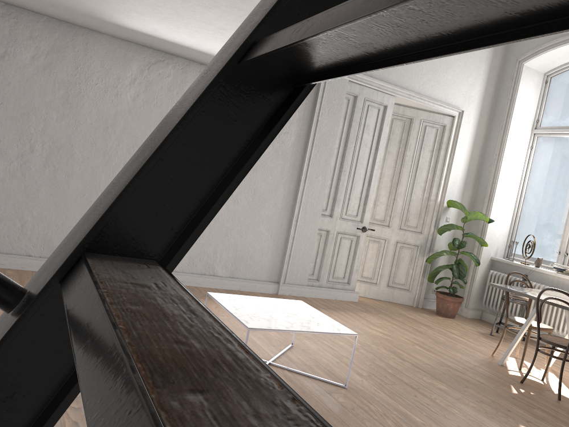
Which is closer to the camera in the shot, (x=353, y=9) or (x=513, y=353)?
(x=353, y=9)

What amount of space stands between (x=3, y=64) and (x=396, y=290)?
220 inches

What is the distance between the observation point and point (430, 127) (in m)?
7.29

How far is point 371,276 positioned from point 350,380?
372 cm

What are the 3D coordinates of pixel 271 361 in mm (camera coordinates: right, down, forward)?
(-94, 1108, 3787)

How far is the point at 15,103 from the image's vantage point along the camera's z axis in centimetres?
484

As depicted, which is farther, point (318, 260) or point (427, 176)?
point (427, 176)

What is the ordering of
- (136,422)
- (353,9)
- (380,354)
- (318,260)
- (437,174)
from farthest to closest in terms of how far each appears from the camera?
(437,174) > (318,260) > (380,354) > (353,9) > (136,422)

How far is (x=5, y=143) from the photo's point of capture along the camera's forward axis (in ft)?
15.9

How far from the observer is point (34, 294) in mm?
414

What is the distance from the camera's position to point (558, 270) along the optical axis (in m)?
6.56

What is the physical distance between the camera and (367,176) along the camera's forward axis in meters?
6.79

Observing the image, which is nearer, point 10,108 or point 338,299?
point 10,108

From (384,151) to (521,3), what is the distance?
674 centimetres

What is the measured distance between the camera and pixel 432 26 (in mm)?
297

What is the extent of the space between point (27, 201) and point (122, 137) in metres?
1.12

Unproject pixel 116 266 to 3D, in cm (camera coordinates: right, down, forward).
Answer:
(-14, 4, 41)

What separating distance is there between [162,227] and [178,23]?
13.6 ft

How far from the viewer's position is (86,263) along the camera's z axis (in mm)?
399

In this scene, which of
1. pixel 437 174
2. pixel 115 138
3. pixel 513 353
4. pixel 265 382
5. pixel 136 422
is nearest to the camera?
pixel 136 422

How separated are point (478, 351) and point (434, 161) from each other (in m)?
2.91

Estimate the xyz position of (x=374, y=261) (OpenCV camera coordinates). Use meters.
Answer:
(1.31, 0.70, 7.35)

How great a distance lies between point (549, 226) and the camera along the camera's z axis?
703 centimetres
